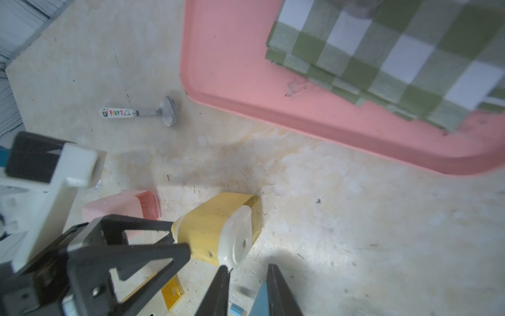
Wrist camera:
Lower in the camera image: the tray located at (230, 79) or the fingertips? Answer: In the camera image, the fingertips appear lower than the tray located at (230, 79).
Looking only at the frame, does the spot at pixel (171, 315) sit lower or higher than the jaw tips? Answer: The spot at pixel (171, 315) is lower in the frame.
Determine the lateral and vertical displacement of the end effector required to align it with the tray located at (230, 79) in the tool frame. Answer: You'd move 0.024 m left and 0.078 m up.
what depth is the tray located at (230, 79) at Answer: Close to 0.206 m.
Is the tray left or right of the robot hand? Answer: Left for the tray.
